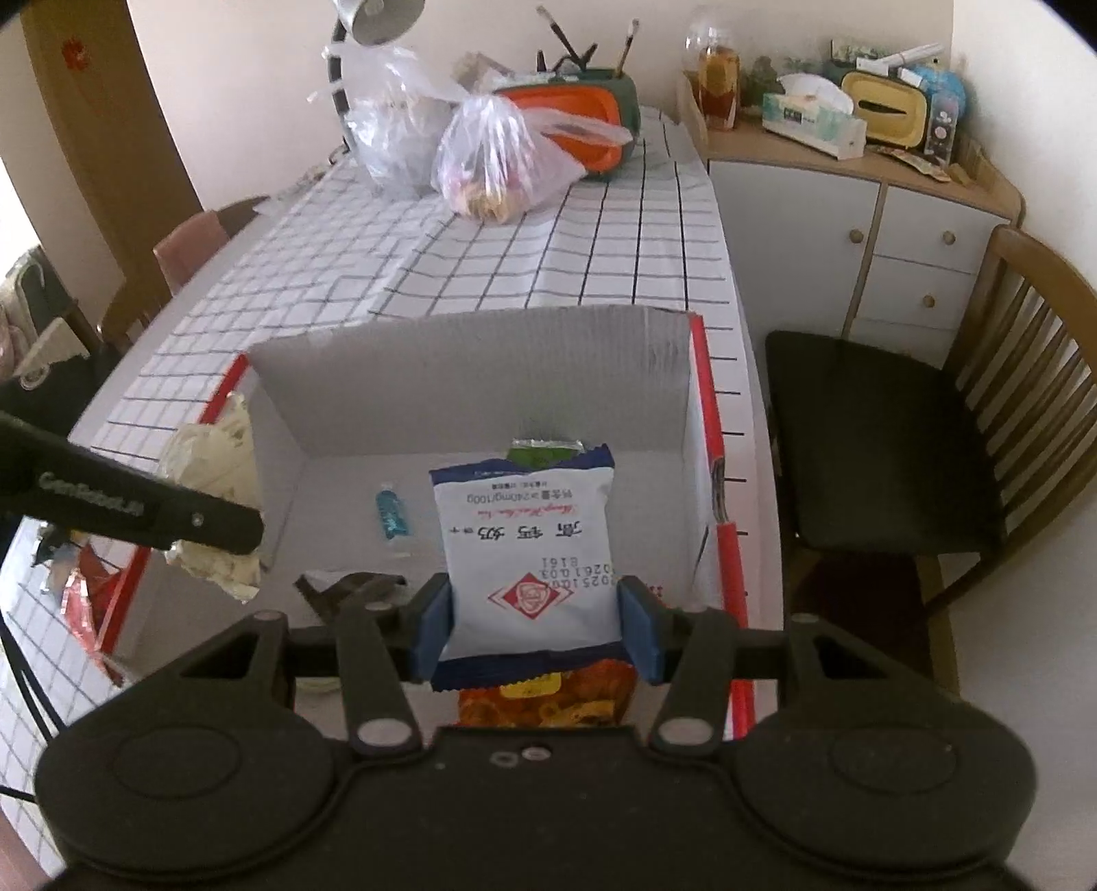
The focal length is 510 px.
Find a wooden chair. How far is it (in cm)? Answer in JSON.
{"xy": [891, 446], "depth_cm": 64.8}
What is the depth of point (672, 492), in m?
0.30
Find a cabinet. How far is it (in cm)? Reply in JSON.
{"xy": [856, 227], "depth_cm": 62.2}
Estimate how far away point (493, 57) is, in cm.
75.6
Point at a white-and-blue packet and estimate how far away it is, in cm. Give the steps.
Pixel: (528, 541)
Endpoints: (518, 466), (527, 678)
Size in the image = √((527 - 518)² + (678 - 466)²) = 212 px
Real size ≈ 5.9 cm
Distance = focal length × real size / size in the image = 510 × 5.9 / 212 = 14.2 cm
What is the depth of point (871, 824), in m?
0.04
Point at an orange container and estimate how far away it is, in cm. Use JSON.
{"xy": [576, 116], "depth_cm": 47.4}
